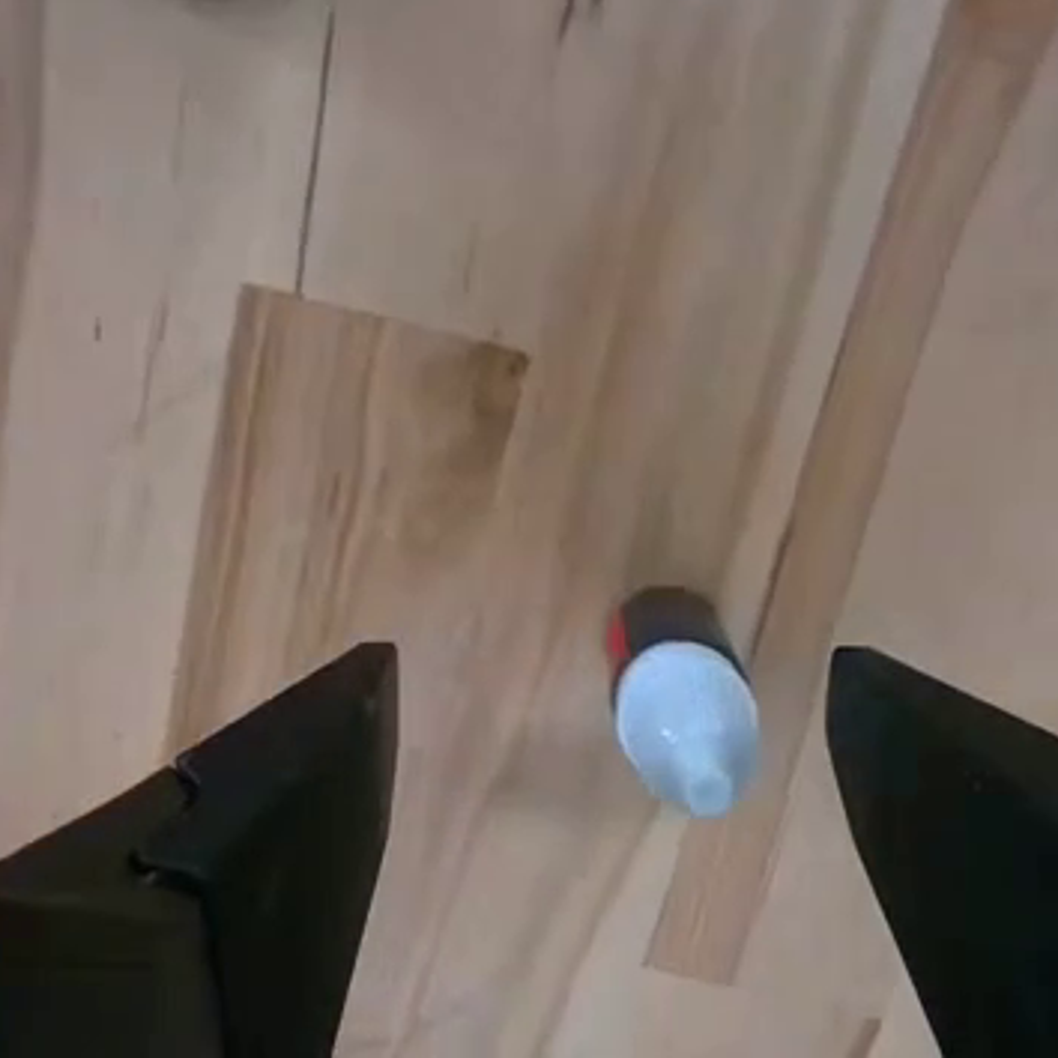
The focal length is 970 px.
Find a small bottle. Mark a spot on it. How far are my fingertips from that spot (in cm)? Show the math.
Where the fingertips would meet: pixel (632, 699), depth ≈ 11.0 cm
Small bottle: pixel (685, 697), depth ≈ 11.9 cm
Forward = object depth - fingertip depth = 11.9 - 11.0 = 0.9 cm
Right of the fingertips ≈ 0.8 cm
Down from the fingertips ≈ 0.2 cm
Distance = √(forward² + right² + down²) = √(0.9² + 0.8² + 0.2²) = 1.2 cm
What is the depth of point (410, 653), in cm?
15.5
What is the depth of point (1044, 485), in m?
0.149
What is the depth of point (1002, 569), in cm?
15.2
